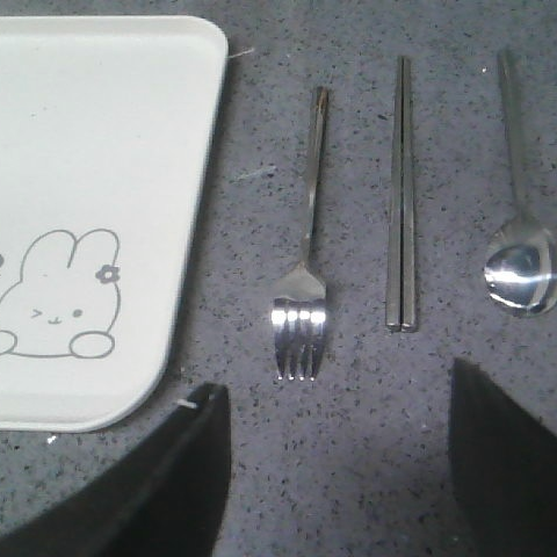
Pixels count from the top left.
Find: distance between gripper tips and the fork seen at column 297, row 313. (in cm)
15.2 centimetres.
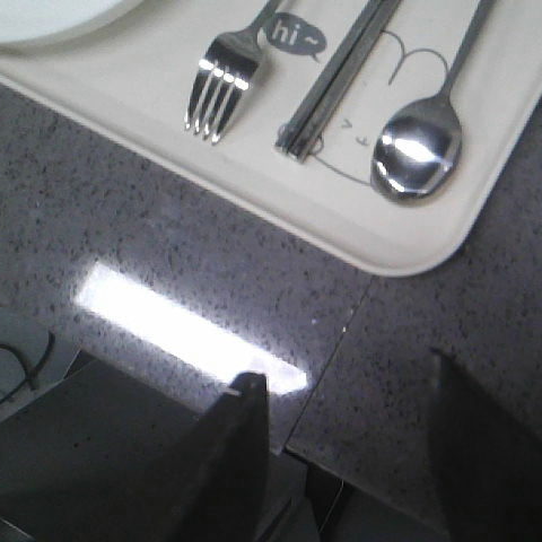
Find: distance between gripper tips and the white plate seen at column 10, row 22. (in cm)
25.8 centimetres.
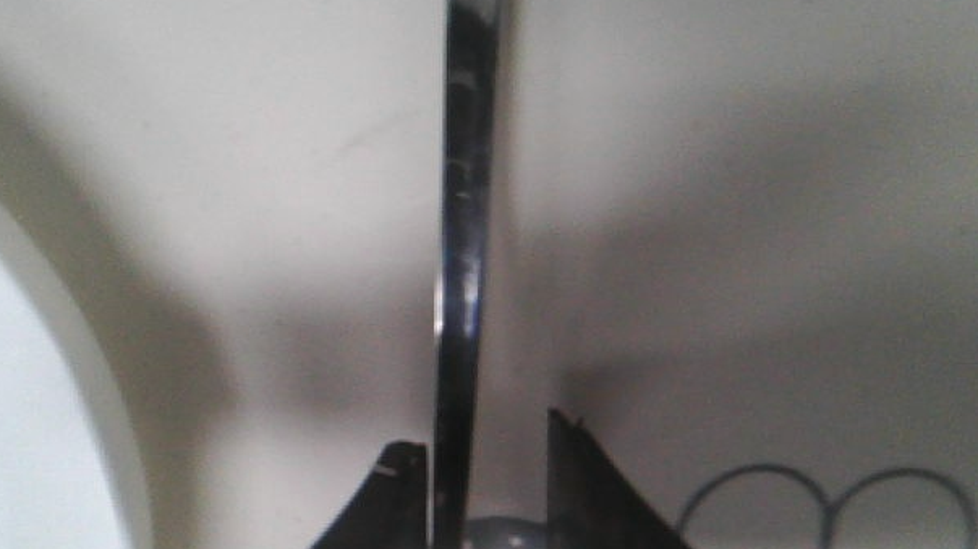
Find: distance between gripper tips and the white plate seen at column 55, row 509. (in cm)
7.9 centimetres.
